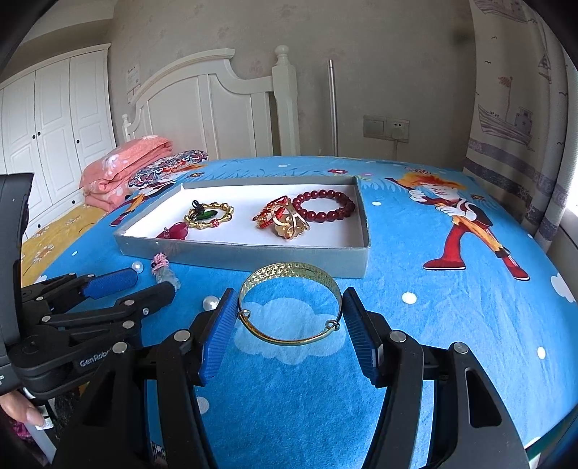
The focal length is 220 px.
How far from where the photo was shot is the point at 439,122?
0.585 metres

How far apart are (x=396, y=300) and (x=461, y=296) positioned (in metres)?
0.064

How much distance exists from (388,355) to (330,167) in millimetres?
429

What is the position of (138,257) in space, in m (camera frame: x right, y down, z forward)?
(-0.185, 0.023, 0.225)

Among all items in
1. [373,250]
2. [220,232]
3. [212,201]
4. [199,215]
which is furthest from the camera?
[212,201]

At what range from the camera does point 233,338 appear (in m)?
0.139

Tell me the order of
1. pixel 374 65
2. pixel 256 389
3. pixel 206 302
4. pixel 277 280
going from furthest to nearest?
pixel 374 65, pixel 277 280, pixel 206 302, pixel 256 389

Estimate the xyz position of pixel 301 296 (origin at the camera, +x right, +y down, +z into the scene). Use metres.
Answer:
(0.008, 0.045, 0.169)

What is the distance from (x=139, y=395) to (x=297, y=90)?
0.962 metres

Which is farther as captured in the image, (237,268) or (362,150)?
(362,150)

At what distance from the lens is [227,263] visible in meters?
0.193

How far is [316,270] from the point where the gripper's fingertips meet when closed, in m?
0.023

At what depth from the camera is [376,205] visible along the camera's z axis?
291mm

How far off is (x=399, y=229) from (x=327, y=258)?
0.398 ft

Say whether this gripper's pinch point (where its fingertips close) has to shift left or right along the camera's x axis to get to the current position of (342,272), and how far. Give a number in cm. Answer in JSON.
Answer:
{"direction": "right", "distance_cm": 4.1}

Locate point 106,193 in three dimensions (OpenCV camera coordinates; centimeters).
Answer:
(-95.3, -23.3, 84.3)

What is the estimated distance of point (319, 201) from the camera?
0.983ft

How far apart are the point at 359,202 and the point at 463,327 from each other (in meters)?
0.173

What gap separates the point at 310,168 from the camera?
1.469ft

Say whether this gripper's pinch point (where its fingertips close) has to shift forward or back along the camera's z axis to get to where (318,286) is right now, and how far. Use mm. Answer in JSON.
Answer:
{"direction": "forward", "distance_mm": 47}

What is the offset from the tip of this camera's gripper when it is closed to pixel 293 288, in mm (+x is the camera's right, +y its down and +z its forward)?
(1, 3, 48)

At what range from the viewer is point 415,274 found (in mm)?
174

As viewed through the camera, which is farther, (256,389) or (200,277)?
(200,277)

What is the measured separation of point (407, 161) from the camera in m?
0.719

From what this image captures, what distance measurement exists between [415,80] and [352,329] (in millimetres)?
855

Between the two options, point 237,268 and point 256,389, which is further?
point 237,268

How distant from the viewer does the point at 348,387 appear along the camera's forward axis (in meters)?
0.104
